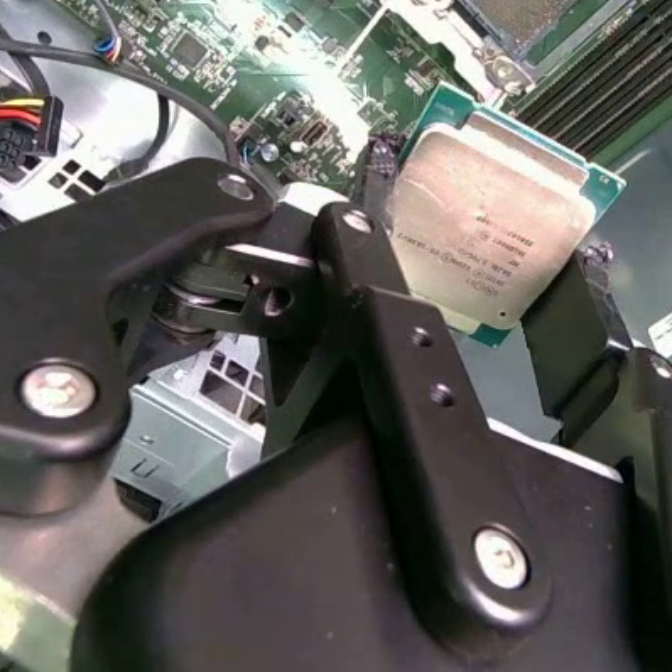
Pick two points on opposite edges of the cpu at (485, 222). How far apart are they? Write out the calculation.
Actual span: about 4.3 cm
Opposite edges: (397, 174), (564, 266)
Span in the image = sqrt((564 - 397)^2 + (266 - 174)^2) = 191 px
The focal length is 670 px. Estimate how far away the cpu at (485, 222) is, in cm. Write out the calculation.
Depth = focal length * actual span / span in the image = 670 * 4.3 / 191 = 15.1 cm
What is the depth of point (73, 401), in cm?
6.1
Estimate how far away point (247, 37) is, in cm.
27.1
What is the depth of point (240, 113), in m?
0.289
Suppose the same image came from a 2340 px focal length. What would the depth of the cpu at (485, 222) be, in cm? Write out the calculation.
Depth = focal length * actual span / span in the image = 2340 * 4.3 / 191 = 52.7 cm
